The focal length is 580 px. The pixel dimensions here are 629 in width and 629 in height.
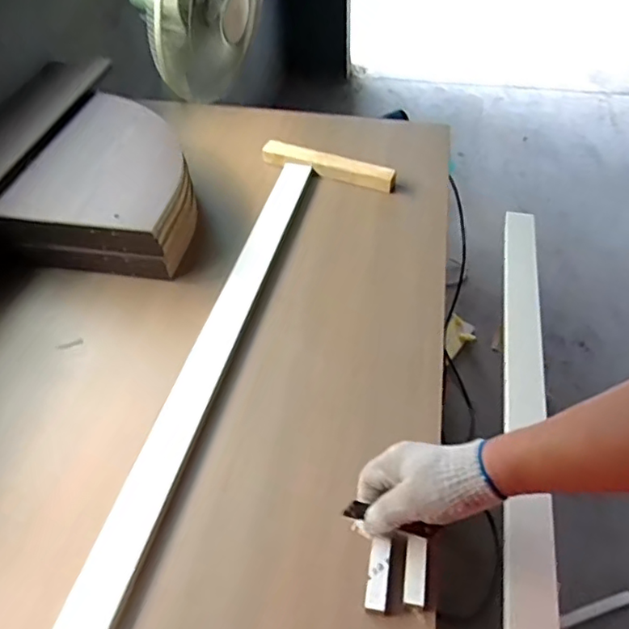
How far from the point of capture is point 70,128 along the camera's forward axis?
1005 millimetres

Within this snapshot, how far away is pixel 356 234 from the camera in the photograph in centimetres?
100.5

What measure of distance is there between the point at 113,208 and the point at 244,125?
467 millimetres

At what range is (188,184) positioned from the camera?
0.997 metres

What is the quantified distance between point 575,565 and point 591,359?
689mm

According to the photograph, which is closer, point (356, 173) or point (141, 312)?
point (141, 312)

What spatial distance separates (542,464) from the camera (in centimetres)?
49.6

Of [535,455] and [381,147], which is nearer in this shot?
[535,455]

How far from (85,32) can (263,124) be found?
51.1 cm

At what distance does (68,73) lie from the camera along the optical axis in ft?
3.974

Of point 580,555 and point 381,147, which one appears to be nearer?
point 381,147

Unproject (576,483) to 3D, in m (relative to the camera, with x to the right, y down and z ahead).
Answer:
(0.222, 0.143, 0.489)

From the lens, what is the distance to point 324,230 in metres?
1.006

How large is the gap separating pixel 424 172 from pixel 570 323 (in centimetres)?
104.9

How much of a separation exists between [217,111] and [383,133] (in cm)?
36.4

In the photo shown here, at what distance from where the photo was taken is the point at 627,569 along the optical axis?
54.65 inches

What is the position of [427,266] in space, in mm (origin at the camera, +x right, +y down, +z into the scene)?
(196, -84, 998)

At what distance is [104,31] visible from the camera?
1402 millimetres

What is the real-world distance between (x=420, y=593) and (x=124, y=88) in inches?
54.75

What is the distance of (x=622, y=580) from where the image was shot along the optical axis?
4.498ft

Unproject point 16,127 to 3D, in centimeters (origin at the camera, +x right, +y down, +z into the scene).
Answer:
(-54.6, -34.4, 106.7)

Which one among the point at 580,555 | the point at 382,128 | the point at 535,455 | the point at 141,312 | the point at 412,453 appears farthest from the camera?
the point at 580,555

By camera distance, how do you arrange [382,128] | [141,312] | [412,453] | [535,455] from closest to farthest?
[535,455] < [412,453] < [141,312] < [382,128]
